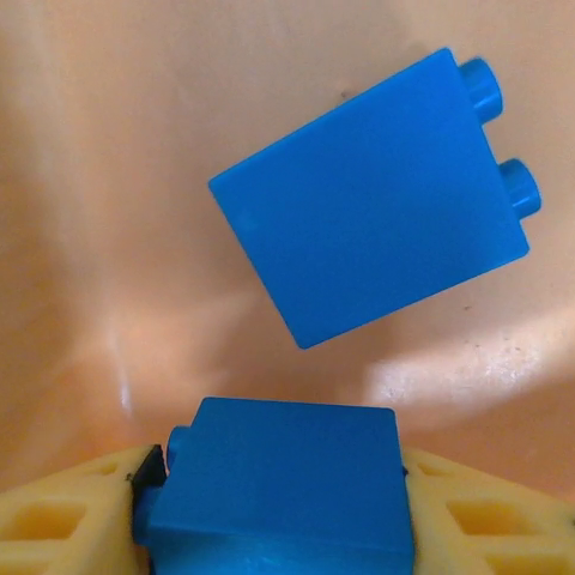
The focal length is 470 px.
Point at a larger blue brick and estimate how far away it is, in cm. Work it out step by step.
Location: (383, 204)
Endpoints: (258, 274), (489, 148)
Apparent size = sqrt((489 - 258)^2 + (274 - 148)^2) = 263 px
True size: about 3.7 cm
Distance from the camera = focal length * true size / apparent size = 470 * 3.7 / 263 = 6.6 cm
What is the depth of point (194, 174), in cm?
10.5
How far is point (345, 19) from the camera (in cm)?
9.0
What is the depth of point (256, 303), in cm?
11.3
